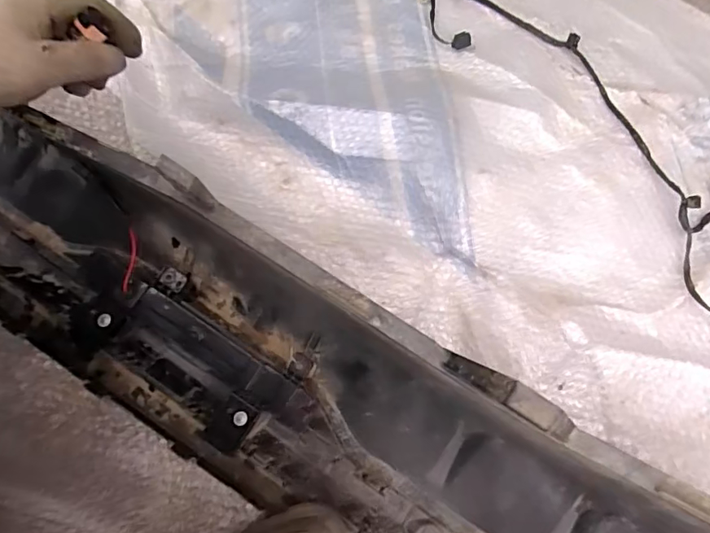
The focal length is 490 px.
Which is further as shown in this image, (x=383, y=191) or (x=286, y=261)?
(x=383, y=191)

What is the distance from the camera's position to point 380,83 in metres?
0.628

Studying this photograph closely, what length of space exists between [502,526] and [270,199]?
1.452 feet

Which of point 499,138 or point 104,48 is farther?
point 499,138

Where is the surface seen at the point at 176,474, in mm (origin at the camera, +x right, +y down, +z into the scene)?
(-180, 210, 541)

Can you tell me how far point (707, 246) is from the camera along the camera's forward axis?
57.1cm

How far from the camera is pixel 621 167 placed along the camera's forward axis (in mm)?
596

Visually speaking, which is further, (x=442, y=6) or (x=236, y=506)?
(x=442, y=6)

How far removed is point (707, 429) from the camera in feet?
1.729

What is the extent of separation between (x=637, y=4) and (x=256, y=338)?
0.700 metres

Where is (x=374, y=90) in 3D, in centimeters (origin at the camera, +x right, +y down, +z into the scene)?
(2.7, -22.9, 61.6)

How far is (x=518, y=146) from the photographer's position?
1.983 ft

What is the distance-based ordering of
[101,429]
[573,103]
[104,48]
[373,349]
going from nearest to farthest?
[104,48], [373,349], [101,429], [573,103]

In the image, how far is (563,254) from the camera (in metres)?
0.583

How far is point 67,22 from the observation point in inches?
14.09

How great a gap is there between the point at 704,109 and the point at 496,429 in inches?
20.38

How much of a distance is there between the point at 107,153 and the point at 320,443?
0.344 meters

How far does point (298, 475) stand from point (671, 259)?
1.615 ft

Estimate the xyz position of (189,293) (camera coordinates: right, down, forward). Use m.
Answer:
(-0.186, 0.027, 0.582)

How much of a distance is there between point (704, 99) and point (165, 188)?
679 millimetres

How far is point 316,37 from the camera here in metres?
0.670

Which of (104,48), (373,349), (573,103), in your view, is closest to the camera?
(104,48)

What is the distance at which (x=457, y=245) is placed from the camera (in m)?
0.577
